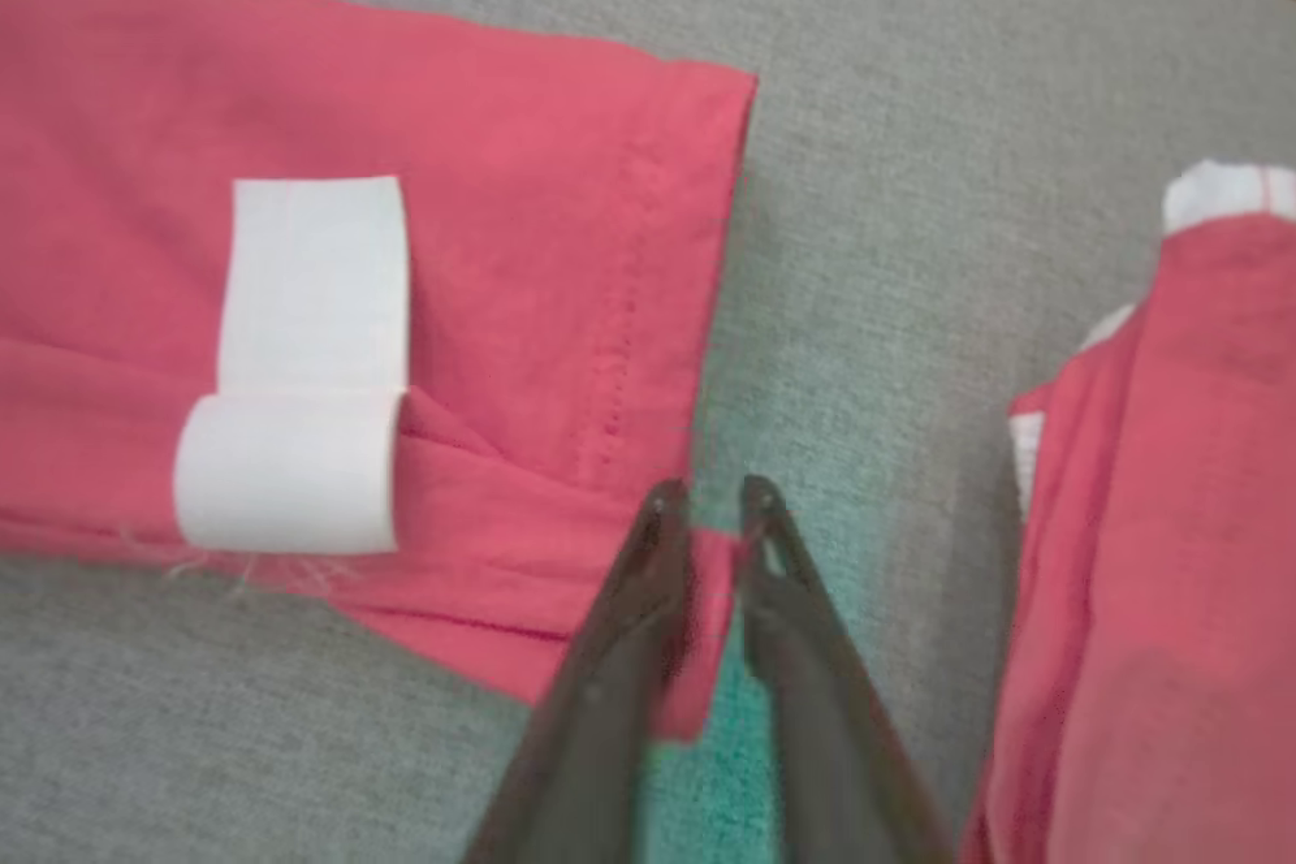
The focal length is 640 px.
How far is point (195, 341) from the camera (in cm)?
10.5
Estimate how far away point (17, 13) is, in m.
0.110
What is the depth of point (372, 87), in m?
0.113
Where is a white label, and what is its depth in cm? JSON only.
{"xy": [312, 355], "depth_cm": 10.3}
